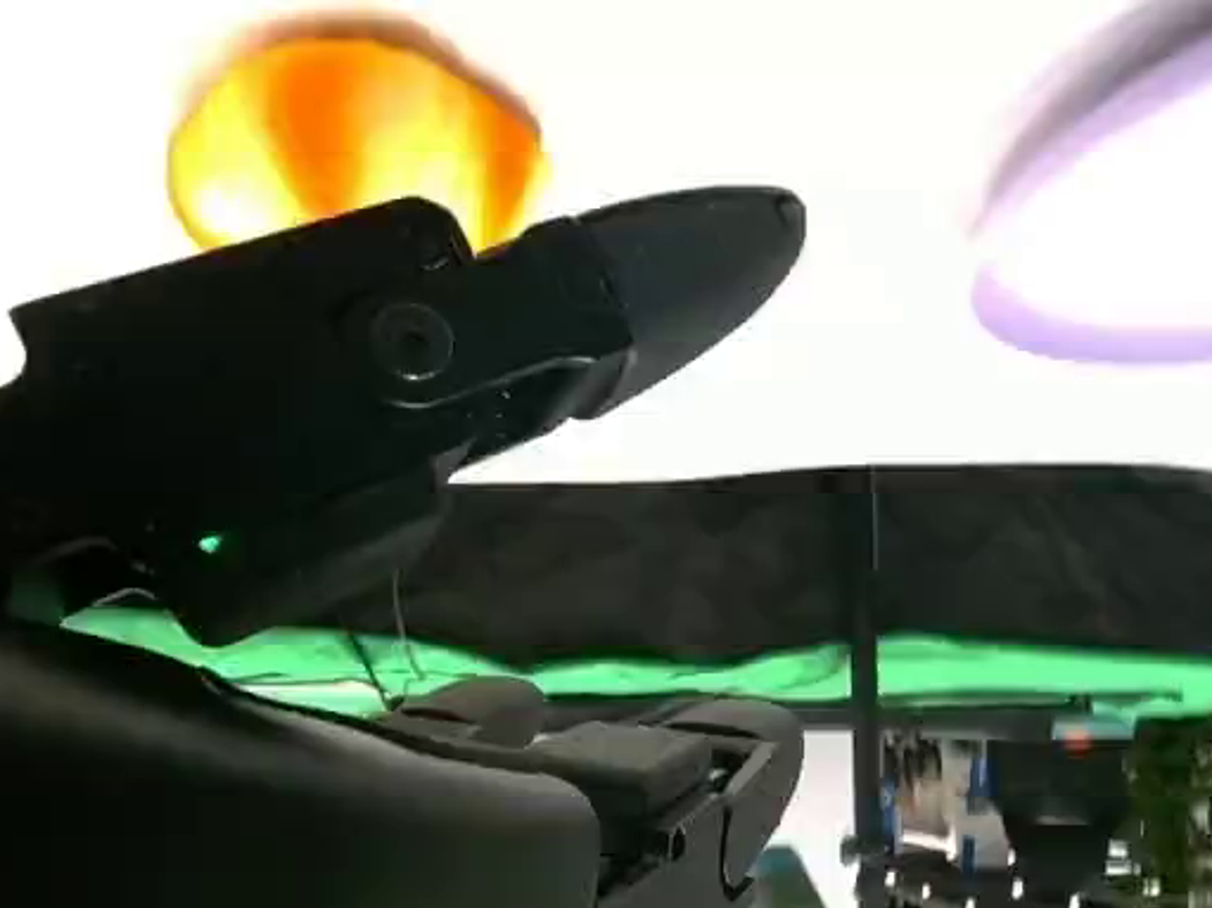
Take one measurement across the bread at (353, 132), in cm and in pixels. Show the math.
True span ≈ 9.4 cm
Opposite edges: (174, 132), (539, 132)
Apparent span = 539 - 174 = 365 px
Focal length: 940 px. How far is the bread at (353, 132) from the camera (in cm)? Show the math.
Depth = focal length * true span / apparent span = 940 * 9.4 / 365 = 24.2 cm
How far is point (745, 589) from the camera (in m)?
0.911
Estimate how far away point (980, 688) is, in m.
1.052
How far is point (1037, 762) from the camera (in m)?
3.381
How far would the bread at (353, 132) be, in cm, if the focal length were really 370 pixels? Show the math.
Depth = focal length * true span / apparent span = 370 * 9.4 / 365 = 9.5 cm
